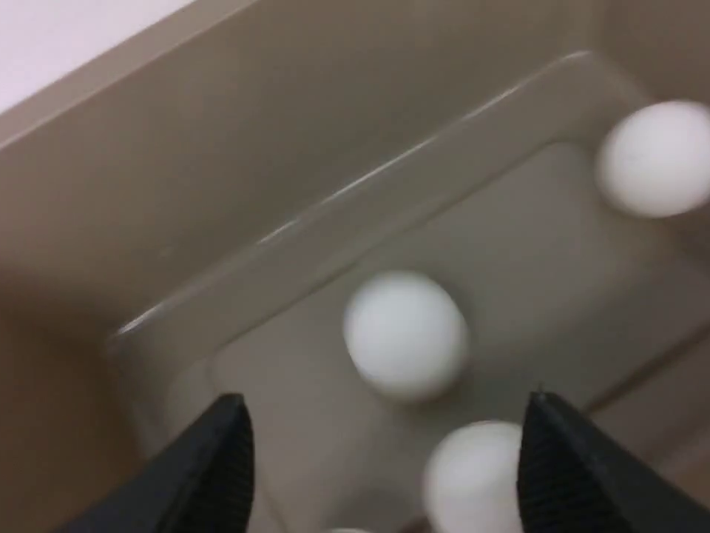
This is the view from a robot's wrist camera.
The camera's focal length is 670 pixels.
The spot at (x=509, y=386) appears at a camera distance of 23.2 centimetres.
When the spot at (x=679, y=397) and the spot at (x=194, y=343) are compared by distance to the camera, the closer is the spot at (x=679, y=397).
Between the spot at (x=129, y=490) and the spot at (x=7, y=254), the one lying at greater depth is the spot at (x=7, y=254).
The spot at (x=281, y=212) appears at a camera distance of 27.3 centimetres.
The camera sees the spot at (x=123, y=286) at a depth of 25.9 centimetres.
The distance separating the spot at (x=123, y=286) and the spot at (x=281, y=212) is roughly 6.8 centimetres.
